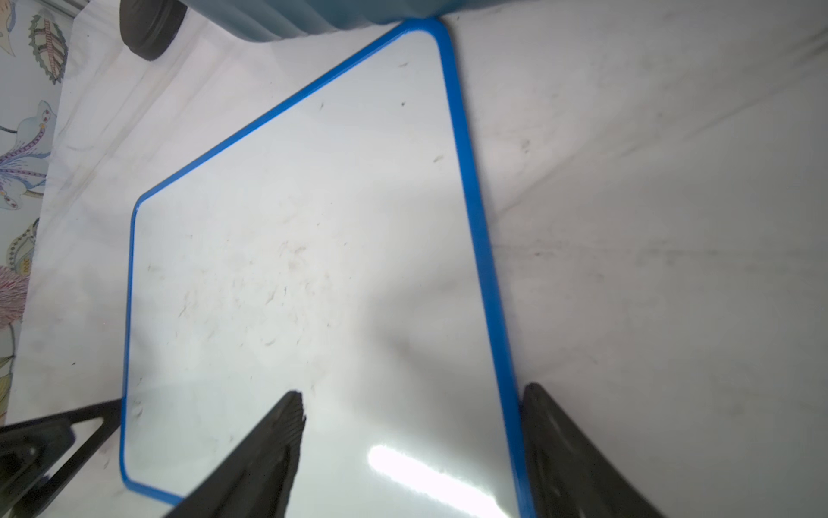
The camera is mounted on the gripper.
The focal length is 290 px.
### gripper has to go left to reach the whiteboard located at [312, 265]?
yes

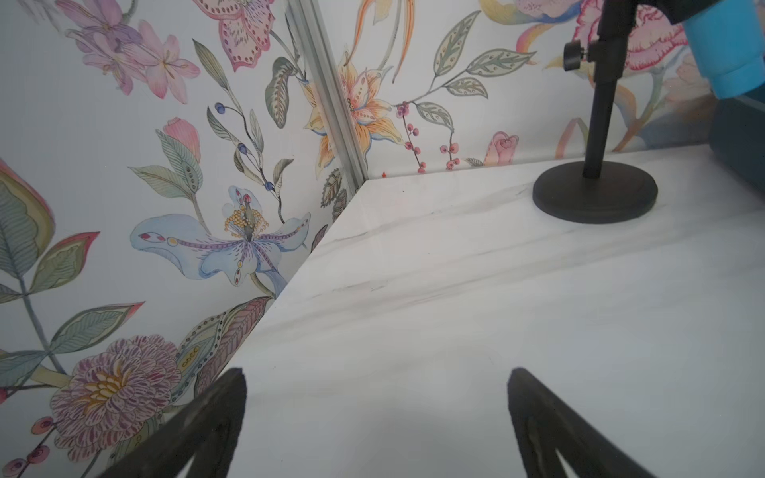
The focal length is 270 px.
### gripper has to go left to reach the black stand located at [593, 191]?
no

